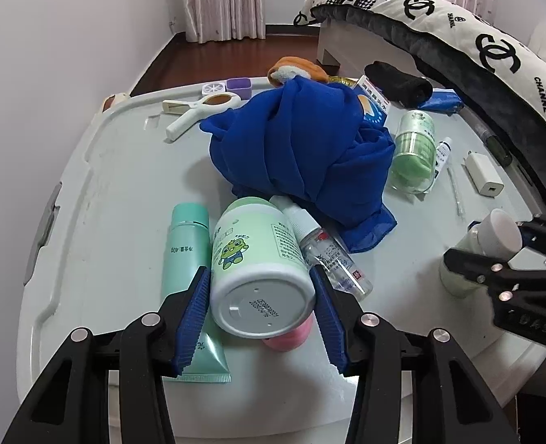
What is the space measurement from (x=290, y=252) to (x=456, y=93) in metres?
0.509

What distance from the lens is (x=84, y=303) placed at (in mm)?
142

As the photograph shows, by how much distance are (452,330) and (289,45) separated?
6.130 feet

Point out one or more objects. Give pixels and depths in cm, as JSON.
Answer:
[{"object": "green frog-print bottle", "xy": [256, 265], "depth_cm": 10.0}, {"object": "blue cloth", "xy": [300, 150], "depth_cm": 14.0}]

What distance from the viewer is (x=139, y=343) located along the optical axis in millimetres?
62

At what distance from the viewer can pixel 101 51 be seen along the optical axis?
554 mm

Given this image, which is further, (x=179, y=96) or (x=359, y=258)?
(x=179, y=96)

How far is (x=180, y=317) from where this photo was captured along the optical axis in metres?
0.079

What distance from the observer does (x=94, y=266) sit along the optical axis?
159 millimetres

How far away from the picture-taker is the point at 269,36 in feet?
5.163

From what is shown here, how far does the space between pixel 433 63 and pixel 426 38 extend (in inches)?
2.53

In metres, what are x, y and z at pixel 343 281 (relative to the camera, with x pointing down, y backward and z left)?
(0.036, -0.145, -0.042)

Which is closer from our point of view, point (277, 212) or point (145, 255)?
point (277, 212)

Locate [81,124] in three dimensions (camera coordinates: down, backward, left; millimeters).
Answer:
(-279, -530, 552)

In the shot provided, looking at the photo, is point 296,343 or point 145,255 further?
point 145,255

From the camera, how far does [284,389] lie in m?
0.124

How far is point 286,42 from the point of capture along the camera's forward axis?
4.905ft

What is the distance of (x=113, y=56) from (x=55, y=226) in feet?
2.837
